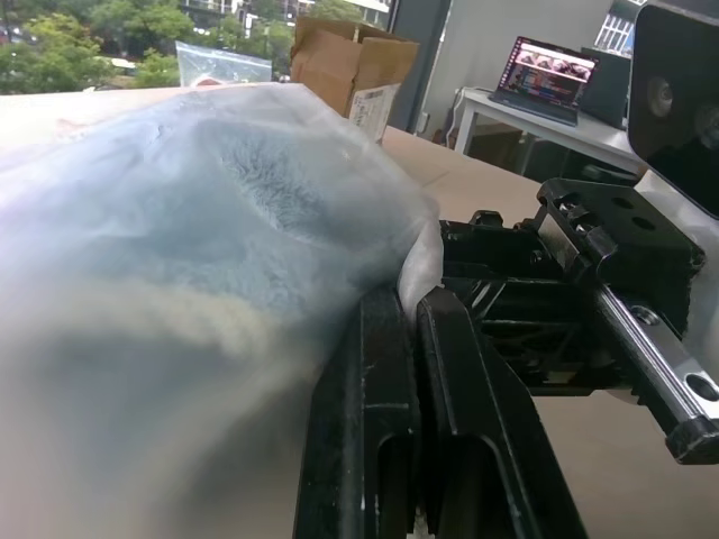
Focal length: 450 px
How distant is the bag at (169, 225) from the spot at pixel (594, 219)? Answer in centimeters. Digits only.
9.9
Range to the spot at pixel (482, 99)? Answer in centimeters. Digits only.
98.3
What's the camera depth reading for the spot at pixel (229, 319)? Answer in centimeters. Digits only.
7.6
